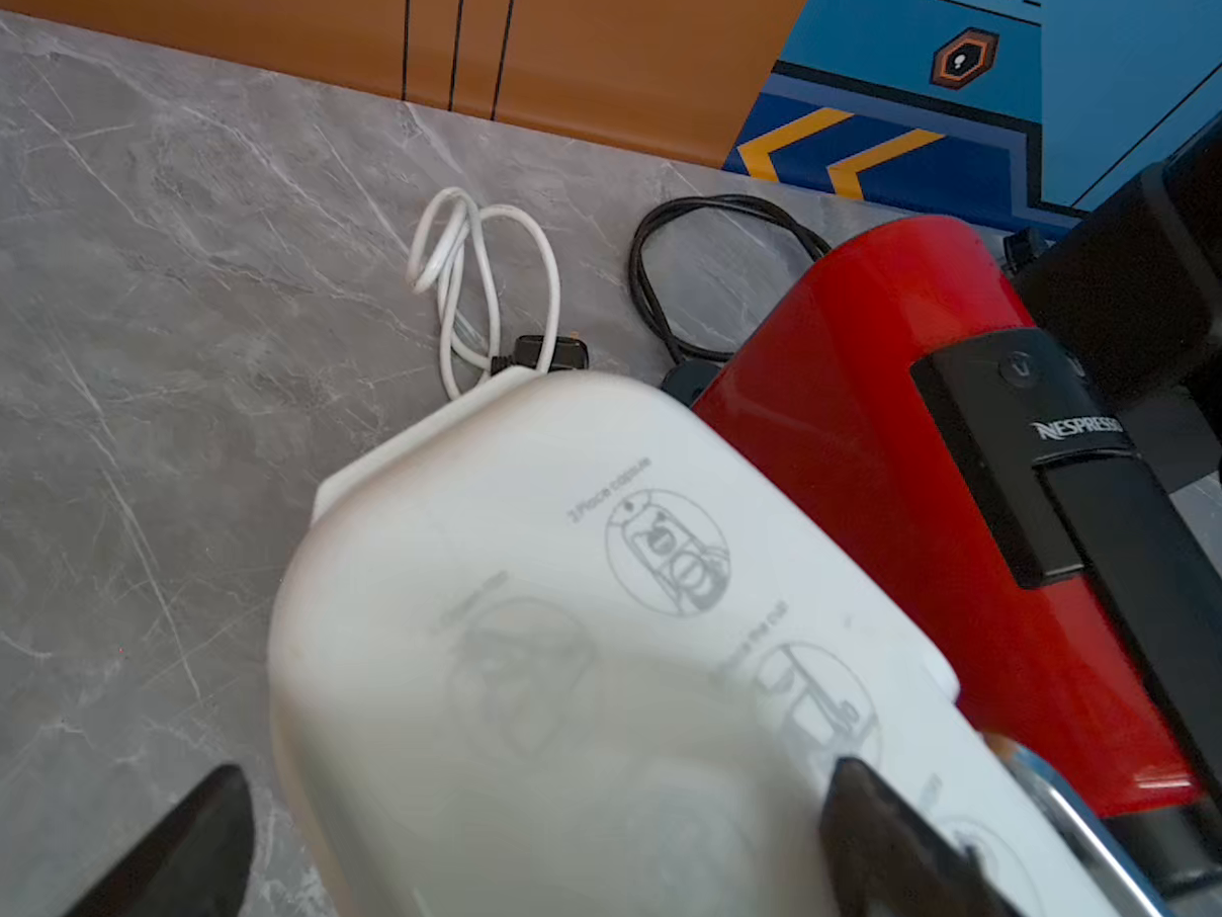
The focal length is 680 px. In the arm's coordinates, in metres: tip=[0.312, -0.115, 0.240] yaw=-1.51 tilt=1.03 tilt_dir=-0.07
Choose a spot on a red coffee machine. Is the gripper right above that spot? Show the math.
Red coffee machine: pixel (902, 401)
Going straight down, the gripper lands at: (541, 798)
Error right in the image ≈ 0.138 m
Error up in the image ≈ 0.116 m
Image right, in the arm's axes = (cos(yaw), sin(yaw)) = (cos(-1.51), sin(-1.51)) = (0.061, -0.998)
Image up, in the arm's axes = (-sin(yaw), cos(yaw)) = (0.998, 0.061)
Move = error right × image right + error up × image up = 0.138 × (0.061, -0.998) + 0.116 × (0.998, 0.061) = (0.124, -0.131) m
Goal = tip + move = (0.312, -0.115) + (0.124, -0.131) = (0.436, -0.246) m
Length of the move = √(0.124² + (-0.131)²) = 0.180 m
Lined up (within 0.02 m)? 0.180 ≥ 0.02, so no
